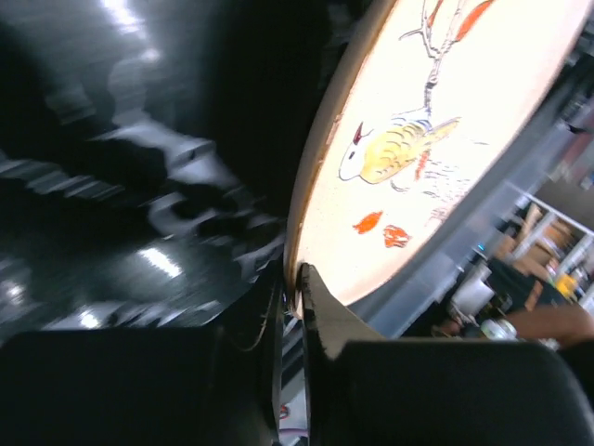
the spot at pixel x=271, y=175 camera distance = 0.129 m
measured depth of the spot at pixel x=105, y=165 = 0.083 m
the spot at pixel x=285, y=376 range from camera = 0.320 m
line length the spot at pixel x=490, y=213 to the spot at pixel x=271, y=175 = 0.553 m
depth of the spot at pixel x=490, y=213 = 0.580 m
the spot at pixel x=213, y=427 vs the spot at pixel x=484, y=311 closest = the spot at pixel x=213, y=427
distance the spot at pixel x=213, y=427 to the spot at pixel x=484, y=311 = 1.128 m
